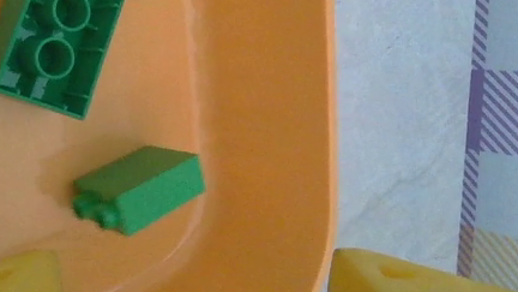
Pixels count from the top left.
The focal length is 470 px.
How far is the long green brick at <60, 6> beyond where the jaws currently end, along the gripper axis? Roughly is fine.
8 cm
How far must the end effector move forward until its tips are level with the small green brick at <140, 188>? Roughly is fine.
6 cm
how much the gripper must go left-right, up-down and front-back for touching the tub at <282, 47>? Roughly is fine.
Right 4 cm, up 1 cm, forward 11 cm
In the tool frame, what's the up-or-down component of the offset to the long green brick at <60, 6> from the tool axis? Roughly is fine.
Up 3 cm
